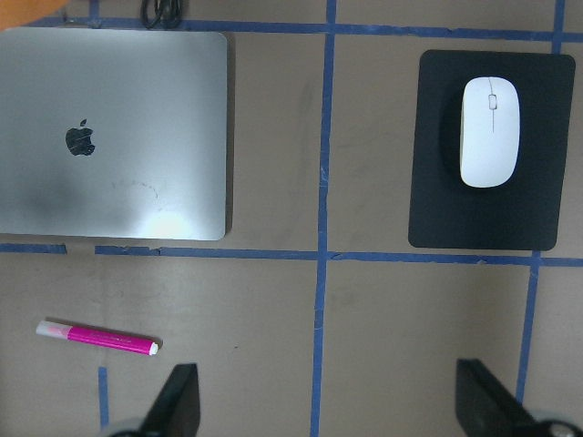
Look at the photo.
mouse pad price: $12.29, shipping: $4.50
(1) Checking: how far is the surface at [103, 233] from my camera right now? (Unit: cm)
Solution: 44.8 centimetres
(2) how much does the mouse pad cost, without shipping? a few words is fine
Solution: $12.29
(3) The mouse at pixel [491, 133] is how far from the camera? (Unit: cm)
Solution: 42.0 centimetres
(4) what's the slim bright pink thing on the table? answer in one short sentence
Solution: it's a pink marker or highlighter pen.
(5) What's the distance to the surface at [423, 349] from the camera position? (Unit: cm)
Solution: 47.8 centimetres
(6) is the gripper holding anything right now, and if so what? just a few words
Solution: no, nothing
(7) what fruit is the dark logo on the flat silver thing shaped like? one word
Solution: apple
(8) What's the depth to the surface at [60, 138]? (Unit: cm)
Solution: 43.4 centimetres
